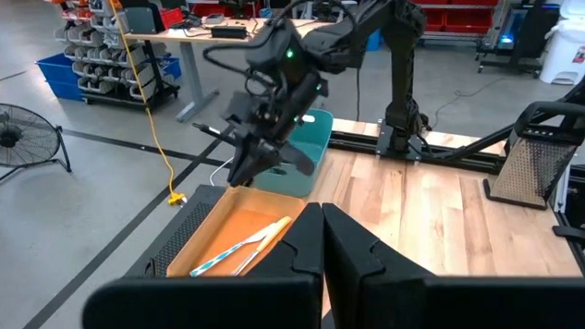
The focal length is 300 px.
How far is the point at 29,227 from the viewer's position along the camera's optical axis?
72.58 inches

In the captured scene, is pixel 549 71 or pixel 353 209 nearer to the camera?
pixel 353 209

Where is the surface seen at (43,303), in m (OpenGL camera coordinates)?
(-1.212, -0.679, -1.446)

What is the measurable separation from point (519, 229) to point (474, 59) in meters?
3.995

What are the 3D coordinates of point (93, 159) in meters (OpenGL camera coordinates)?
(-1.609, 0.040, -2.412)

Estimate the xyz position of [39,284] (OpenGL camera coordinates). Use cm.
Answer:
(-130.6, -61.8, -153.0)

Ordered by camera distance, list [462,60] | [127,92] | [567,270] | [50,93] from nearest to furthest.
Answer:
[567,270], [127,92], [50,93], [462,60]

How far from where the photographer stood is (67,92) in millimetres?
3258

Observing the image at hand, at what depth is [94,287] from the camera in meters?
1.503

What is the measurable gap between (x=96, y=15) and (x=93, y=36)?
0.216 meters

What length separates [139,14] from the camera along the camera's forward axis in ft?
7.715

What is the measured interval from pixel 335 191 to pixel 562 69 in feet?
12.030

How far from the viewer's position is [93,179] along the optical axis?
7.239 ft

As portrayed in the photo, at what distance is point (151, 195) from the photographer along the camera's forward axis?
2.045 m

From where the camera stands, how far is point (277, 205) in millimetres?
686

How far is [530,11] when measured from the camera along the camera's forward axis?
3.114 meters

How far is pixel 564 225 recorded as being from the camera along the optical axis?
0.639m

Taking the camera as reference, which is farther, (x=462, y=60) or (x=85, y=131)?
(x=462, y=60)

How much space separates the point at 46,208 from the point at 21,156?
49.5cm

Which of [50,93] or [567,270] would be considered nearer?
[567,270]

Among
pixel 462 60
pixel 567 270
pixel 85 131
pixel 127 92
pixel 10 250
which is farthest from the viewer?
pixel 462 60

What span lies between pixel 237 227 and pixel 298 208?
0.476ft

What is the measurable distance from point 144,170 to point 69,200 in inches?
19.93
